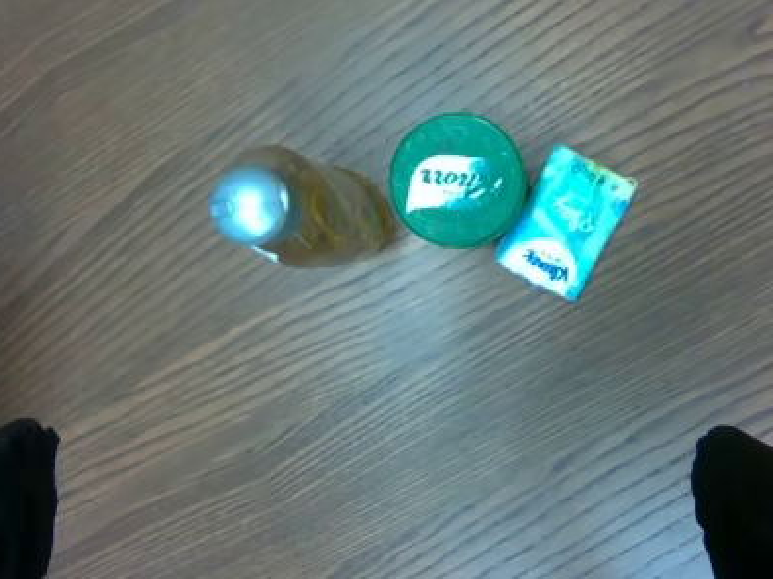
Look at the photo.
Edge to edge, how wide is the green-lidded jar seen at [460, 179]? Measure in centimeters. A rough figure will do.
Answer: 6 cm
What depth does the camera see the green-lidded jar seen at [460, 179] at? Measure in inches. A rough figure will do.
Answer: 12 in
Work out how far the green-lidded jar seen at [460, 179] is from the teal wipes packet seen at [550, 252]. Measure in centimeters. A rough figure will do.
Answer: 9 cm
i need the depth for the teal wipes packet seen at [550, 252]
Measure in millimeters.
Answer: 352 mm
